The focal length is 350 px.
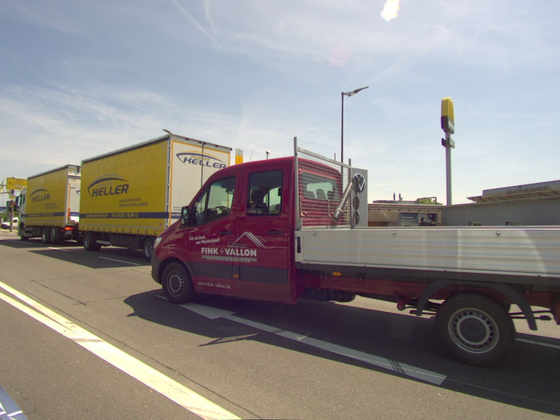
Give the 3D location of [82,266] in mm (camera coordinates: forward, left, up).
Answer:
(10319, 5980, -1649)

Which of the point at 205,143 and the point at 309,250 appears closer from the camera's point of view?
the point at 309,250

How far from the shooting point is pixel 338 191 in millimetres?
4649

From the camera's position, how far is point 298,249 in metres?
4.50

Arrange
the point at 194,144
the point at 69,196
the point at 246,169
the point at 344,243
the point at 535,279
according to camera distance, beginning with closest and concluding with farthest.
the point at 535,279 → the point at 344,243 → the point at 246,169 → the point at 194,144 → the point at 69,196

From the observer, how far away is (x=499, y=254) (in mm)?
3365

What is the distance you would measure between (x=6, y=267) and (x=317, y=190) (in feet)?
33.3

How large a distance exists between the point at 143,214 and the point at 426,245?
10.0m

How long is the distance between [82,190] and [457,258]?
16.0 meters

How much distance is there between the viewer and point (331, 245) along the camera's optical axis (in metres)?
4.21

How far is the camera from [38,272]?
9.03 meters

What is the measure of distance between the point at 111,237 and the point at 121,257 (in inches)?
100

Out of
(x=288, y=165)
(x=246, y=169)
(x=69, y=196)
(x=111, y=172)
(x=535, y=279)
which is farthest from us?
(x=69, y=196)

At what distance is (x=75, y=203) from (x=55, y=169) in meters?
2.79

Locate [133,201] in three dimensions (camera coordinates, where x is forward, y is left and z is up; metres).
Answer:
(12.17, 5.20, 0.30)

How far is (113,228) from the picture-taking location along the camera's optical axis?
42.7 ft

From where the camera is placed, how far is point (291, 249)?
4.54m

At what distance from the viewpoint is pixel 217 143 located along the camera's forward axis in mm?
11939

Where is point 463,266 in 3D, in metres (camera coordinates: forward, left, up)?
(3.53, -1.80, -0.54)

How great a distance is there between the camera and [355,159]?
16.8ft

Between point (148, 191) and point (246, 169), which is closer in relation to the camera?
point (246, 169)

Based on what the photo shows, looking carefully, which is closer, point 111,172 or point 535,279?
point 535,279

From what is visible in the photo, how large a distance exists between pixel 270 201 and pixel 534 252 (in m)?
2.91
